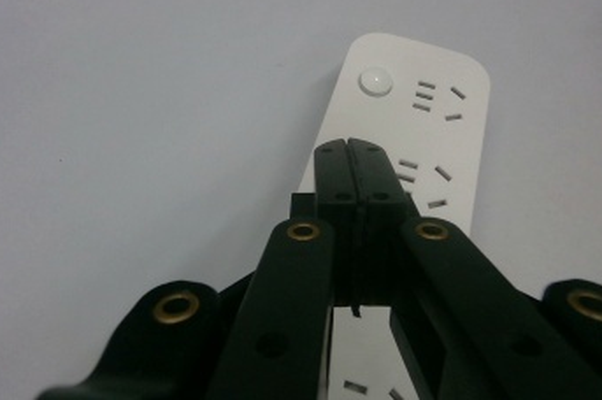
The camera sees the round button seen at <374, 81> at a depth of 170 mm.
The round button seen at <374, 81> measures 15 mm across.
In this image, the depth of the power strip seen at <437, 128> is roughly 164 mm.
